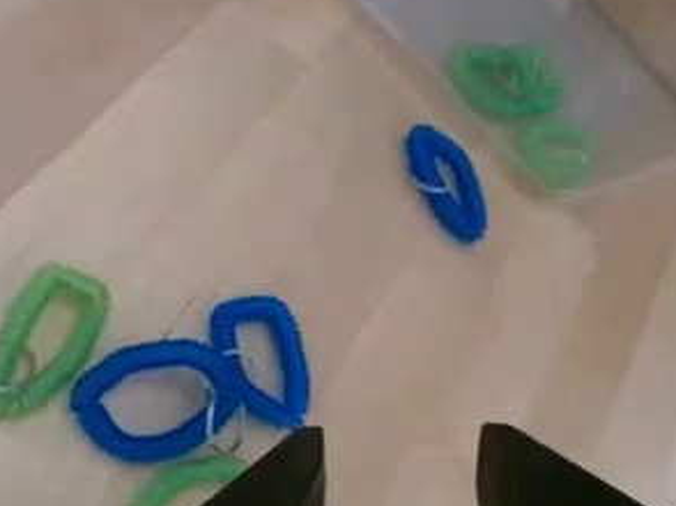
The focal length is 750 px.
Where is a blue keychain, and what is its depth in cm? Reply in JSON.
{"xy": [454, 198], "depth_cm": 37.2}
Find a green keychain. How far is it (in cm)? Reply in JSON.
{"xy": [10, 401], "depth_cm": 25.1}
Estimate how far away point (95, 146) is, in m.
0.29
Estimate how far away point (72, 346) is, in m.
0.26
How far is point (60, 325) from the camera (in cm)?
26.6
